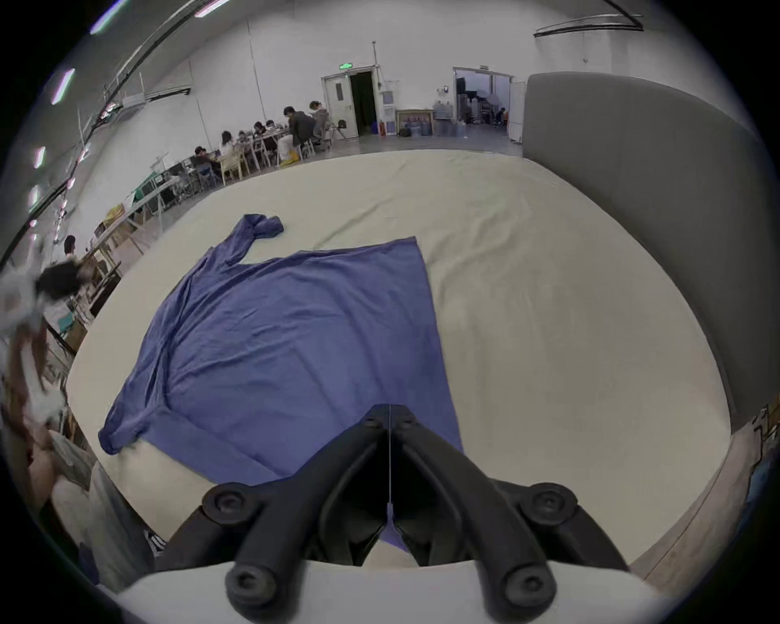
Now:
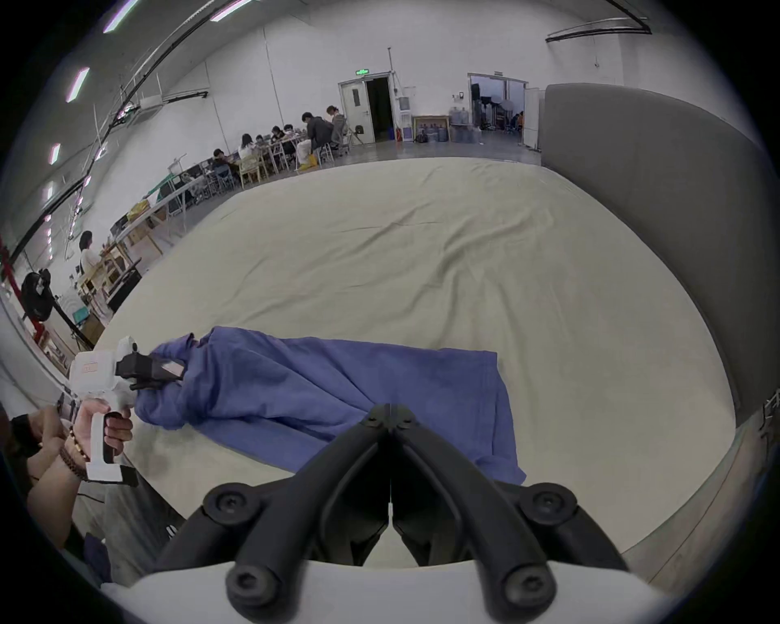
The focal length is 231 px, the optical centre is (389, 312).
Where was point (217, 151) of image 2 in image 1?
[199, 149]
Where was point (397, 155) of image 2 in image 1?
[379, 149]
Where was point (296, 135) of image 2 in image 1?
[278, 131]
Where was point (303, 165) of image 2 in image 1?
[284, 160]
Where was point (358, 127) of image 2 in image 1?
[341, 121]
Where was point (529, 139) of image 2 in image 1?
[514, 133]
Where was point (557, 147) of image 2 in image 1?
[540, 138]
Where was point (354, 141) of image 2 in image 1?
[337, 135]
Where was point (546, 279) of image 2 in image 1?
[522, 278]
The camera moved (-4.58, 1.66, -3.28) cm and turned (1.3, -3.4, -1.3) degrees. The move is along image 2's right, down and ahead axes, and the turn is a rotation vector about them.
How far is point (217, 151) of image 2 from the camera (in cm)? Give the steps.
In image 1: (199, 149)
Lens distortion: too large to triangulate
Depth by eye ≈ 362.7 cm
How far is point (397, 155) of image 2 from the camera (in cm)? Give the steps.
In image 1: (379, 149)
Lens distortion: too large to triangulate
Depth by eye ≈ 397.2 cm
